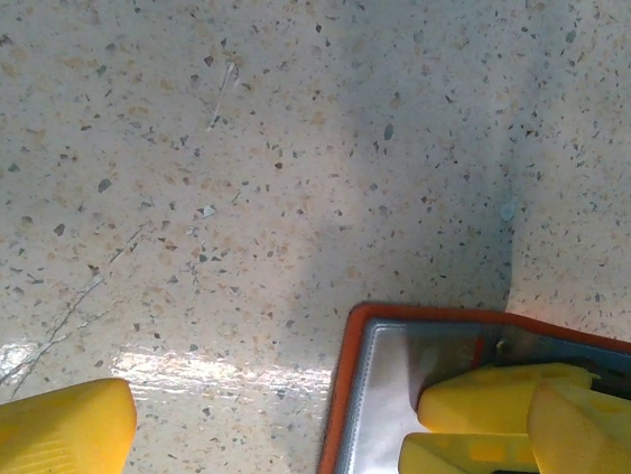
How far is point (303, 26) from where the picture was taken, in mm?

Point (303, 26) sits about 140 millimetres away.

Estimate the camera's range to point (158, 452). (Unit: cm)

Point (158, 452) sits about 15.8 centimetres away.

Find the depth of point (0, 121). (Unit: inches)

Approximately 4.8 inches.

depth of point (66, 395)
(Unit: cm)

Maybe 8.1 centimetres.

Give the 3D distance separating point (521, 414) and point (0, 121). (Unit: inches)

About 7.7 inches, straight-line.

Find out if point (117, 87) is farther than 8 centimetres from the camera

Yes

